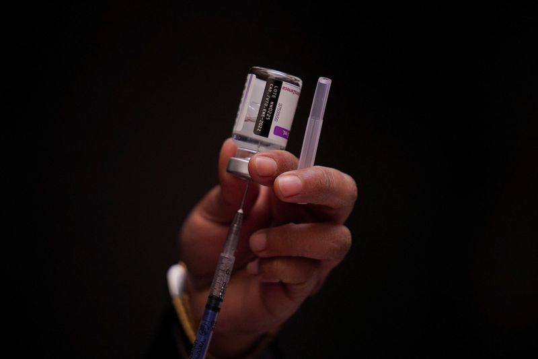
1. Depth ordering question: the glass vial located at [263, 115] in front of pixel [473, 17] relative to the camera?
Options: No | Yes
Yes
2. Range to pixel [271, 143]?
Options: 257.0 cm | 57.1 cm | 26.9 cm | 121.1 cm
26.9 cm
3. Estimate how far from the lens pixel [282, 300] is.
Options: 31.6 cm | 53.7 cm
31.6 cm
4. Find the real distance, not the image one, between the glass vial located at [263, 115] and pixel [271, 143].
1.3 cm
